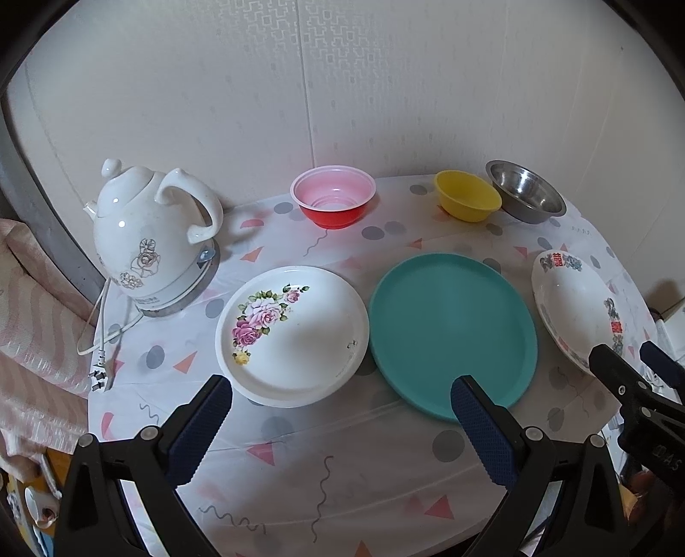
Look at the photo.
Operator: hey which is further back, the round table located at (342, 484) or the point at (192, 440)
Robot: the round table located at (342, 484)
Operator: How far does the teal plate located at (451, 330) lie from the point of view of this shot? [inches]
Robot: about 10.5 inches
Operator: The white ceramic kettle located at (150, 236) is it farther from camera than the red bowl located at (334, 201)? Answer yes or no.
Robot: no
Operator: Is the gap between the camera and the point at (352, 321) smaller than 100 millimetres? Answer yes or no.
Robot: no
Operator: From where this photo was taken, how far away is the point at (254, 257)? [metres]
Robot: about 0.336 metres
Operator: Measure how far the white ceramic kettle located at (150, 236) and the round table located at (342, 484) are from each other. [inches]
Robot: about 12.0 inches
